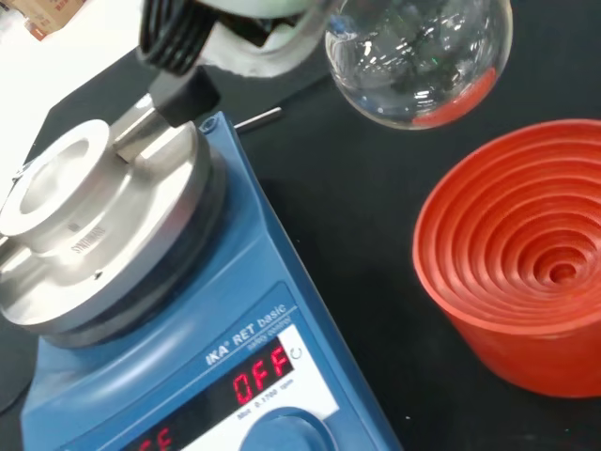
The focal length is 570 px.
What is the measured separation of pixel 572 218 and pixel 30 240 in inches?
9.77

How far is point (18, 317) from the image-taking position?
0.952 feet

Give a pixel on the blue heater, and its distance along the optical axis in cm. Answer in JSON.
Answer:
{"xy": [142, 310], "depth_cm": 28.0}

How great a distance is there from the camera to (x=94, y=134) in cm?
30.1

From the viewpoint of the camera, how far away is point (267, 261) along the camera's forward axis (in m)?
0.260

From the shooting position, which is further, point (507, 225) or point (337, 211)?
point (337, 211)

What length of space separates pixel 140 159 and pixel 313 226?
110 millimetres

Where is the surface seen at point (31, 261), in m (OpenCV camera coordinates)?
(-0.148, 0.019, 0.316)

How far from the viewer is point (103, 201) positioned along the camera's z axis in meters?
0.284

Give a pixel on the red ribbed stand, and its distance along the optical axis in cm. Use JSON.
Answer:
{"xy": [526, 254], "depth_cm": 23.6}

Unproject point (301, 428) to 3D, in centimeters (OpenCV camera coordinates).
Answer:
(0.0, 7.2, 20.6)

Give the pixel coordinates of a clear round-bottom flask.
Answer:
[419, 56]

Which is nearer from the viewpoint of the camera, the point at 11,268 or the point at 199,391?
the point at 199,391

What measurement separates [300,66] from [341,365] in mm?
327

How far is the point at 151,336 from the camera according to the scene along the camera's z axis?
0.272 m

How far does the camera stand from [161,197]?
0.927ft

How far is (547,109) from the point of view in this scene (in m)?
0.304

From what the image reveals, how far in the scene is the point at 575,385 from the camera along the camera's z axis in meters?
0.201

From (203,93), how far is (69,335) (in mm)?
137

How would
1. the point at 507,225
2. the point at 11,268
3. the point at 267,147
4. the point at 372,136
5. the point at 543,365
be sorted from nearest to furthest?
the point at 543,365
the point at 507,225
the point at 11,268
the point at 372,136
the point at 267,147
